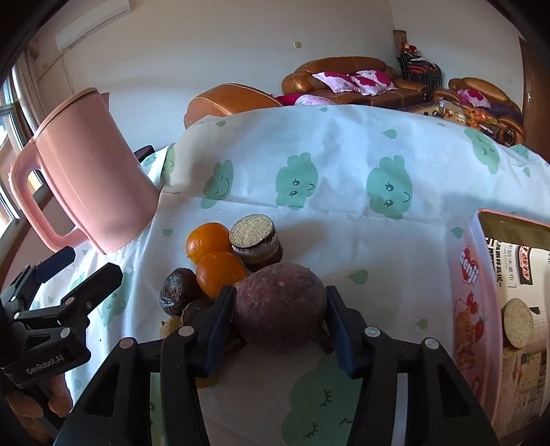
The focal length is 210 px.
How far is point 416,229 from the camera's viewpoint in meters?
0.145

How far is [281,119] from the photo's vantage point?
0.728 ft

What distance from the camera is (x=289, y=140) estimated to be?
21.3 centimetres

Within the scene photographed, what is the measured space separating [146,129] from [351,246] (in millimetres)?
2230

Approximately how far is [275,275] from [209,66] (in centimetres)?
234.3

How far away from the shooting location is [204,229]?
0.160 m

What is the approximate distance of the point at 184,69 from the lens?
141.7 cm

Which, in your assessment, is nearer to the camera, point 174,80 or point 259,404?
point 259,404

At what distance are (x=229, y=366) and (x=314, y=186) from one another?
0.556 ft

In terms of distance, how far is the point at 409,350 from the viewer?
0.206ft

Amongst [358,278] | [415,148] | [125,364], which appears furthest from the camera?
[415,148]

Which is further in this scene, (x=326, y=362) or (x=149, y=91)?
(x=149, y=91)

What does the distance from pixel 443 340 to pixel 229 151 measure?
10.81 inches

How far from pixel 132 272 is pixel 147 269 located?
3.1 cm

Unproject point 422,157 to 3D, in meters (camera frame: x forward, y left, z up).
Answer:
(0.152, -0.135, 0.074)

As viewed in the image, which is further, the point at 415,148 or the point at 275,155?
the point at 275,155

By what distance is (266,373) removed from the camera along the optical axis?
10.6cm

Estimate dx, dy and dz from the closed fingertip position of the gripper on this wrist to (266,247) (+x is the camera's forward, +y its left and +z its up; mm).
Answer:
(17, 8, 29)

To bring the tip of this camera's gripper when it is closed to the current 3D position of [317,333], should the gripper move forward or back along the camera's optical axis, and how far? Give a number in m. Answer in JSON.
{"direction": "back", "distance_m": 0.026}

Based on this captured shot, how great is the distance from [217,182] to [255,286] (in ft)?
0.589

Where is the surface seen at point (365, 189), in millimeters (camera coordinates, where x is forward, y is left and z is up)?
(180, -81, 43)

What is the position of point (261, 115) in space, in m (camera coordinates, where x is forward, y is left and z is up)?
(0.237, 0.021, 0.155)

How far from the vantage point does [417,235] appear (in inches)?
5.58

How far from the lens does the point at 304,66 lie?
1.911 metres

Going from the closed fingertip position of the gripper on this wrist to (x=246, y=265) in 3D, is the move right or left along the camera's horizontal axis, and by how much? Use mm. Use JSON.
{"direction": "left", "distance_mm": 24}

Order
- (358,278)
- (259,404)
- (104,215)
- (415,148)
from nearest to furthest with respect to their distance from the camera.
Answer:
(259,404)
(358,278)
(415,148)
(104,215)

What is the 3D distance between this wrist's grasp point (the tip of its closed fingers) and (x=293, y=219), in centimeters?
7.6
